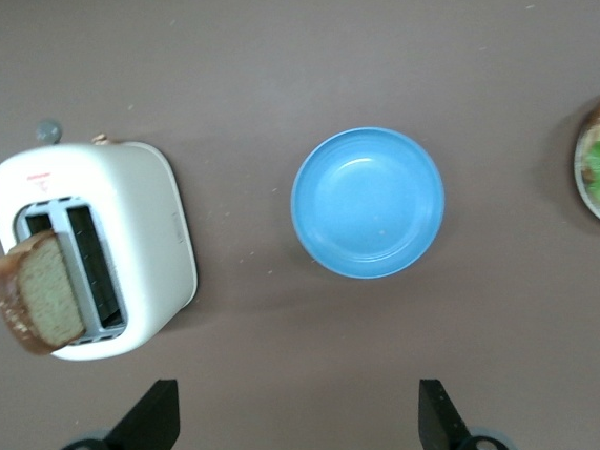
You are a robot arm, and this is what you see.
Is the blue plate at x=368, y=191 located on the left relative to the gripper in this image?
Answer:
no
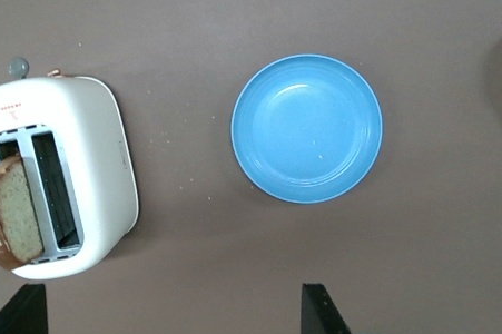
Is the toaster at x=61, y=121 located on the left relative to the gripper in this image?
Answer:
yes
